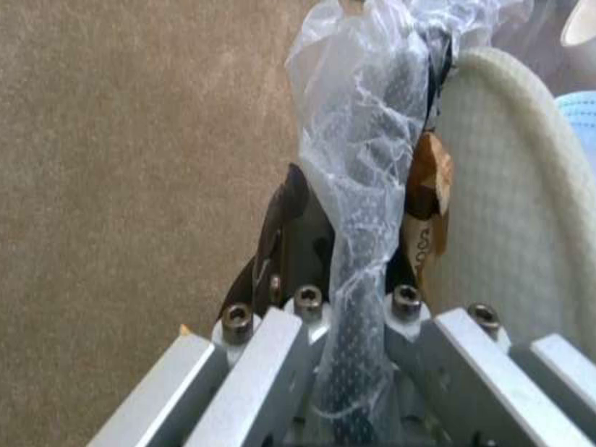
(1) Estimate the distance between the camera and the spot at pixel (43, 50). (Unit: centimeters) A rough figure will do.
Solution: 44 cm.
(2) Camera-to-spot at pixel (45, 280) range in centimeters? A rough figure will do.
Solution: 37 cm.
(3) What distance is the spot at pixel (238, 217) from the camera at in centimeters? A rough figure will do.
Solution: 50 cm.
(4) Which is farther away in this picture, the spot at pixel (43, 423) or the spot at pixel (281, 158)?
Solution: The spot at pixel (281, 158).
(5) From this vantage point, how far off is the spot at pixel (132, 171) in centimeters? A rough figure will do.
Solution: 45 cm.
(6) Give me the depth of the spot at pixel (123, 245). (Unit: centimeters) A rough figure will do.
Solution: 42 cm.
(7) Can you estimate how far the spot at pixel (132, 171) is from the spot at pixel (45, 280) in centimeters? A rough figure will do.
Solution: 14 cm.
